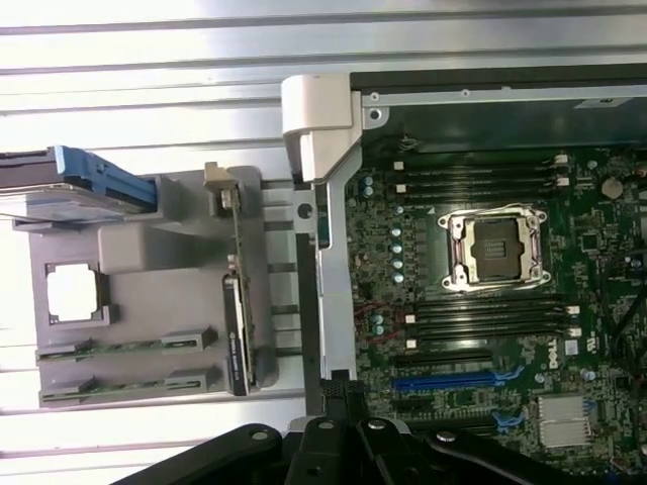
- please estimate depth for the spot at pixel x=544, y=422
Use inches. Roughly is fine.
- 14 inches.
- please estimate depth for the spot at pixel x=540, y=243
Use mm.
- 366 millimetres.
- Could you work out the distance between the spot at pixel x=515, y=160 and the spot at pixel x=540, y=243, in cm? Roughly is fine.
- 8 centimetres.
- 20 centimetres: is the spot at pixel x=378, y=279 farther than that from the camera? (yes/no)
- Yes.
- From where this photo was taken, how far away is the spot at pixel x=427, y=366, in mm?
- 361 millimetres.
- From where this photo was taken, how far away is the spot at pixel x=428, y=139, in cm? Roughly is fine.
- 32 centimetres.
